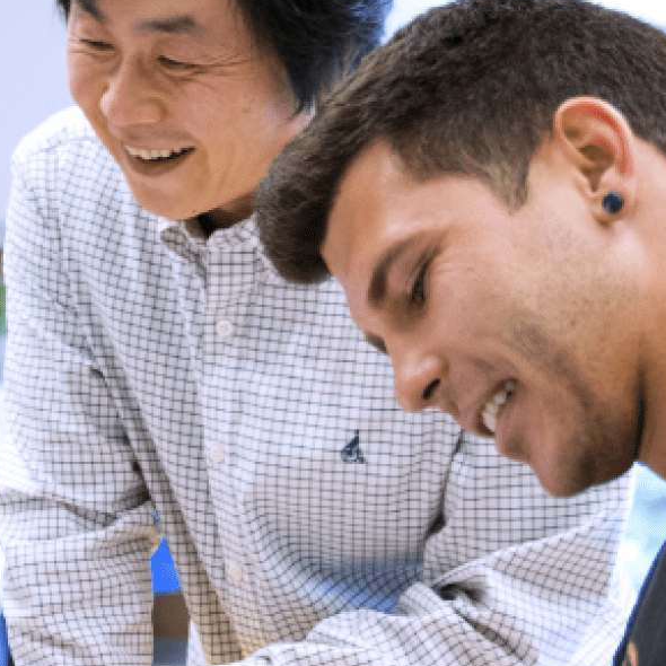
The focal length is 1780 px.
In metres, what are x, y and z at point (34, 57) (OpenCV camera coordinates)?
(-0.71, -0.66, 4.32)

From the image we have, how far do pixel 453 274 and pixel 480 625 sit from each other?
1.49 ft

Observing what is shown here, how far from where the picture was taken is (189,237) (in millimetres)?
1494

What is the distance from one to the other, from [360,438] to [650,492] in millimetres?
2430

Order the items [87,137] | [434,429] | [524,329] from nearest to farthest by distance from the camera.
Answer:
[524,329]
[434,429]
[87,137]

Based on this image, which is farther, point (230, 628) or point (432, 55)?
point (230, 628)

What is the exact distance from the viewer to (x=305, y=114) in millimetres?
1458

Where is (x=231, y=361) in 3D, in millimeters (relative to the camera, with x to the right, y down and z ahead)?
(-81, 23, 1453)

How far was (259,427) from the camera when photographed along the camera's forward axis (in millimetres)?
1416

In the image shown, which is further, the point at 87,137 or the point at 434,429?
the point at 87,137

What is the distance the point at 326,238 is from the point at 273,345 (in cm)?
38

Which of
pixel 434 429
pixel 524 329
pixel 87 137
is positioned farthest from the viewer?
pixel 87 137

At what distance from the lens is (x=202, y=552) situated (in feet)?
4.99

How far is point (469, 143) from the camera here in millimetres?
957

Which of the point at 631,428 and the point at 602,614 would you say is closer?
the point at 631,428

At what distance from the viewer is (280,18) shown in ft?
4.65

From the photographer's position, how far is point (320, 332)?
4.69 feet

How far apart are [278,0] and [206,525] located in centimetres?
44

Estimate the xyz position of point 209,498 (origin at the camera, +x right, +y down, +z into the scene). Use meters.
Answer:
(-0.10, 0.14, 1.50)

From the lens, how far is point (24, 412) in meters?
1.58

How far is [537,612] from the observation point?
4.36 feet

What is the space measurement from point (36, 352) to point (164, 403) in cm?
14

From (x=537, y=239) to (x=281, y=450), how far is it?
20.6 inches
